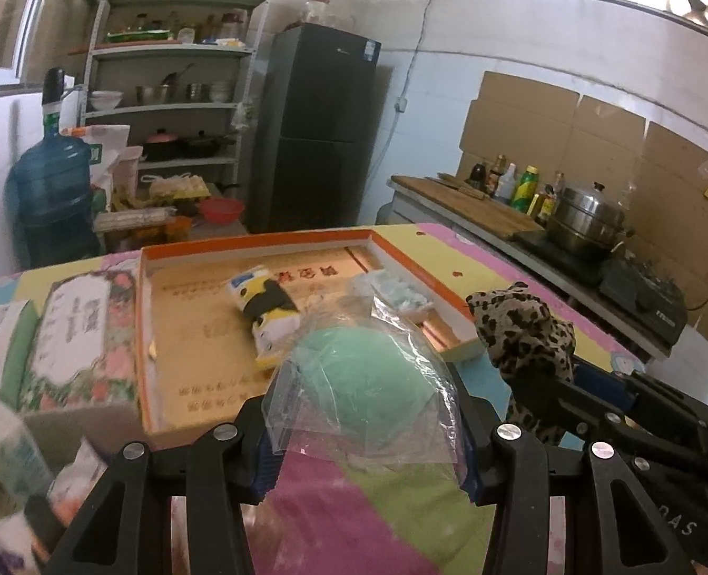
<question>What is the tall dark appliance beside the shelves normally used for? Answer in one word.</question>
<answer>Refrigeration</answer>
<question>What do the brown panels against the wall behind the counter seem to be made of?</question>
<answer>Cardboard</answer>
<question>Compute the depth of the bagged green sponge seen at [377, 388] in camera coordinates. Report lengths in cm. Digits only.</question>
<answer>9.4</answer>
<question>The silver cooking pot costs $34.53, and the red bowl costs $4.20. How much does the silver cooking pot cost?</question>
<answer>$34.53</answer>
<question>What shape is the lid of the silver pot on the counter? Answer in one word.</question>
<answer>Round</answer>
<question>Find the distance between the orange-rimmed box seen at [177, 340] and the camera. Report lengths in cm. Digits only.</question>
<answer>24.3</answer>
